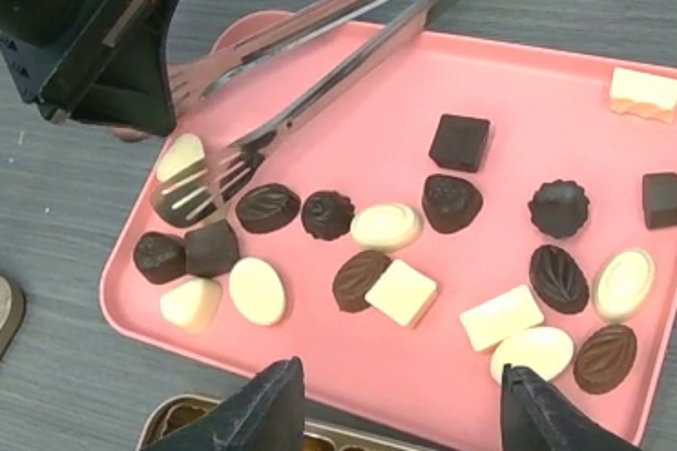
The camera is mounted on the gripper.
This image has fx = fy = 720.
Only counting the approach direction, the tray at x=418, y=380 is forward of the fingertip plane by 11.4 cm.
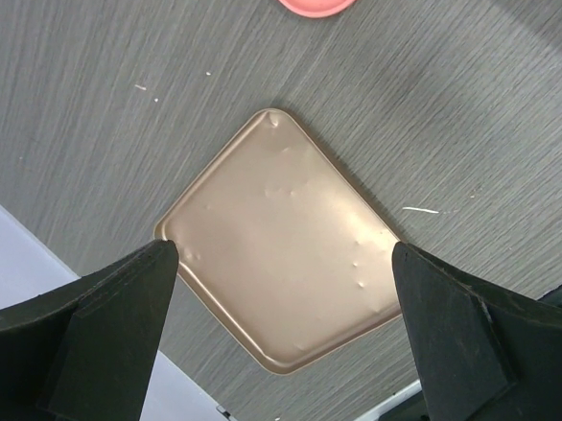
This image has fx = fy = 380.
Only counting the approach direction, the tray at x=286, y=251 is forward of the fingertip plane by 8.7 cm.
